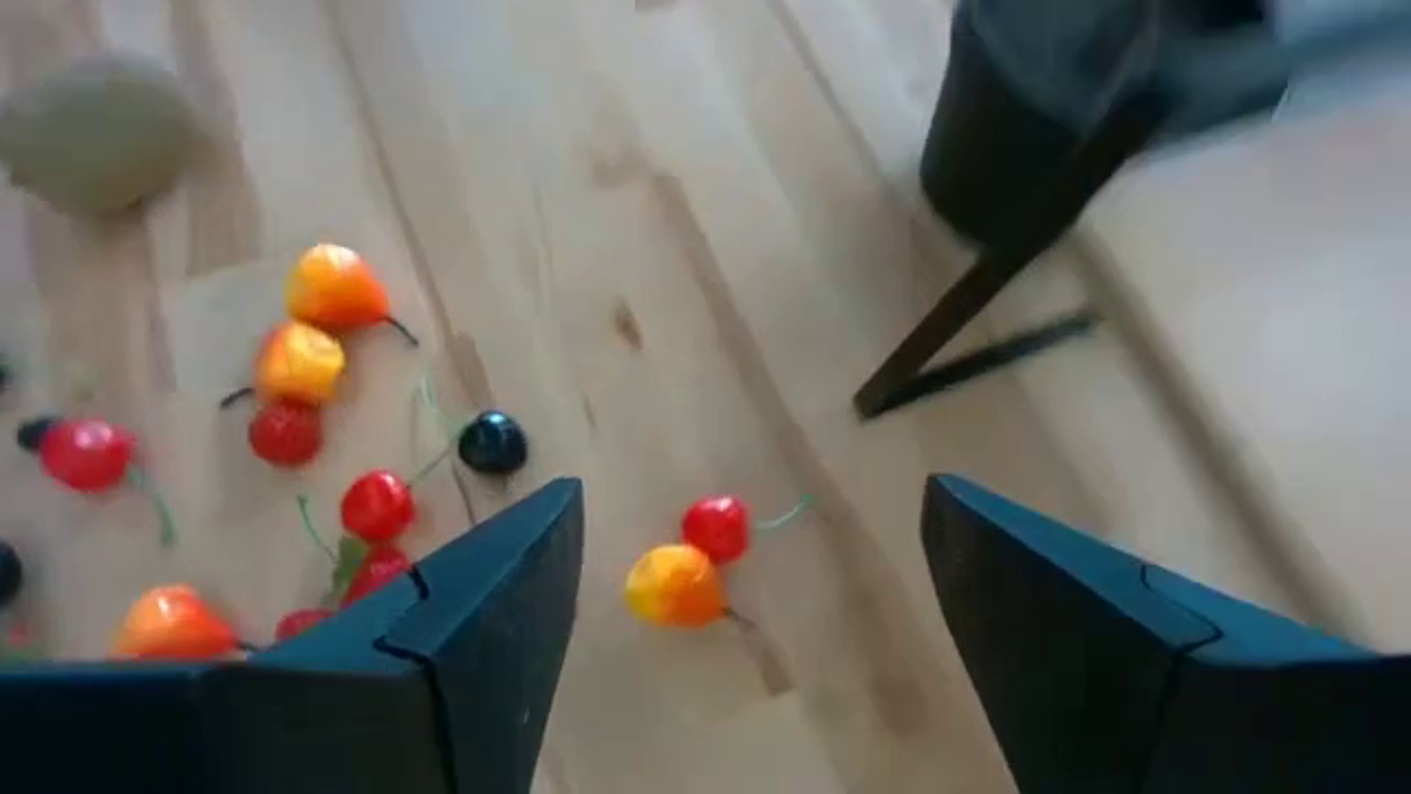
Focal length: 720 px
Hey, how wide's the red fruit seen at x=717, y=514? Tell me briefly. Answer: About 2.4 cm, judging by the image.
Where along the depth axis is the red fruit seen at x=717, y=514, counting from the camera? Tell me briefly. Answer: I'd estimate 25.8 cm.
